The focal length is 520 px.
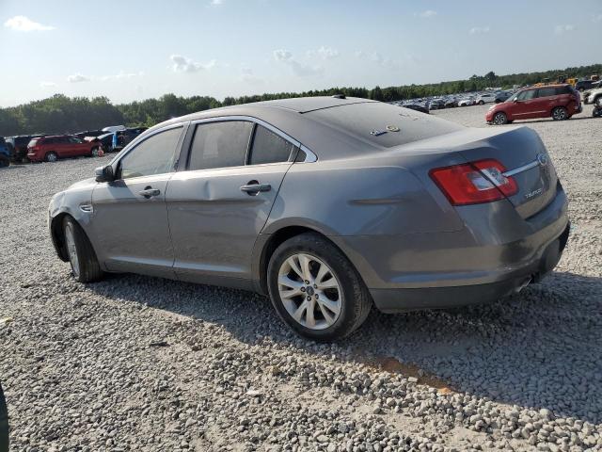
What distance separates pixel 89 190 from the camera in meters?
5.17

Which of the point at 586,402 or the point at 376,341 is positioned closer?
the point at 586,402

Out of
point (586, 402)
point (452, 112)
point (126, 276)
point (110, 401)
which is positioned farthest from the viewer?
point (452, 112)

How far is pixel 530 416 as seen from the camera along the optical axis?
100.0 inches

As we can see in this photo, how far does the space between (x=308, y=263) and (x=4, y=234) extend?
809cm

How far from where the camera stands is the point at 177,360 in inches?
142

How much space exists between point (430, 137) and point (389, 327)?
4.44 feet

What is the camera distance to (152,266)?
4.59 meters

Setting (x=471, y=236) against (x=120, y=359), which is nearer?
(x=471, y=236)

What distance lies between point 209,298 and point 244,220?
4.17 ft

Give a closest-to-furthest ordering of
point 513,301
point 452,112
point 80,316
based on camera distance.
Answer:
point 513,301, point 80,316, point 452,112

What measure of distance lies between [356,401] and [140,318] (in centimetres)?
228

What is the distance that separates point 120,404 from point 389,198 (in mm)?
2010

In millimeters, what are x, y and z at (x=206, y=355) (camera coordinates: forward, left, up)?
(3621, 654, -895)

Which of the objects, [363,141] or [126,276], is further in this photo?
[126,276]

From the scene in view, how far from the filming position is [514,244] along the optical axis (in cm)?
294

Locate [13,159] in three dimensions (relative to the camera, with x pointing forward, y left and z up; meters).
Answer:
(31.42, 17.25, 3.98)

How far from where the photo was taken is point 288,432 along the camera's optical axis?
267 cm

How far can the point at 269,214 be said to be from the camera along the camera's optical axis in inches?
139

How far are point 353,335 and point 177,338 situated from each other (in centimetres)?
134

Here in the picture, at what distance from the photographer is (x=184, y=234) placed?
4.20 metres

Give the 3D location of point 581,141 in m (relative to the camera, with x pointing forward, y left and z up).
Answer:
(13.39, -7.18, 2.15)

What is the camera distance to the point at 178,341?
391cm
